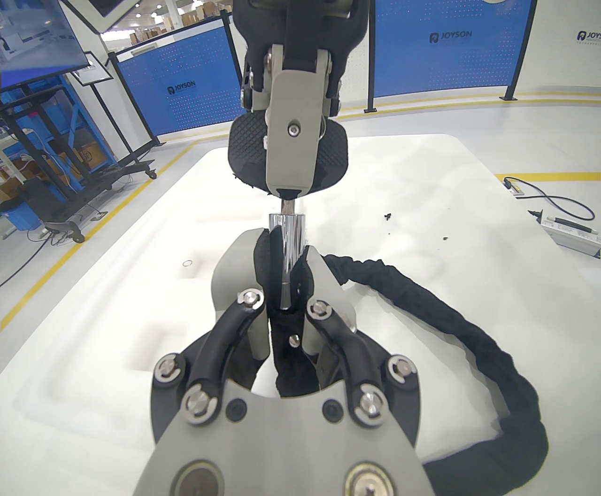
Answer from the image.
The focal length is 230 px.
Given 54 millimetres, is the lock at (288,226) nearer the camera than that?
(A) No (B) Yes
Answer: A
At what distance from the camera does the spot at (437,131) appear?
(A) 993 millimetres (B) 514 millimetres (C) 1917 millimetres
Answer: C
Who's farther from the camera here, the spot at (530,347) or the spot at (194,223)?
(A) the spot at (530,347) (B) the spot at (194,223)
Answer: B
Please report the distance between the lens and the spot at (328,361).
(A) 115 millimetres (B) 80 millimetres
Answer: B
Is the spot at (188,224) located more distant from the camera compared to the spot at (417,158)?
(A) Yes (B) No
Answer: B
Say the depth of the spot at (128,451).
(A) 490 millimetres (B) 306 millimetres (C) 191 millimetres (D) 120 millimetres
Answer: D
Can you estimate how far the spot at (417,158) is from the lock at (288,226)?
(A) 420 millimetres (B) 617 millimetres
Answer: A
